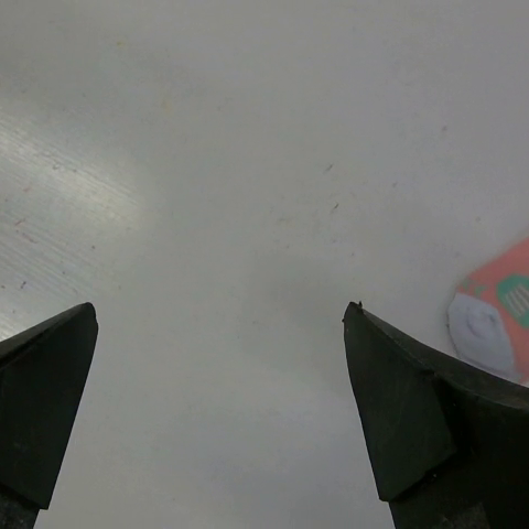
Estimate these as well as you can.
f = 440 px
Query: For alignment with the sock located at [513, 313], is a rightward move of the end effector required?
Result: Yes.
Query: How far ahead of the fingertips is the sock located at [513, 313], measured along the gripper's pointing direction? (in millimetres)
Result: About 122 millimetres.
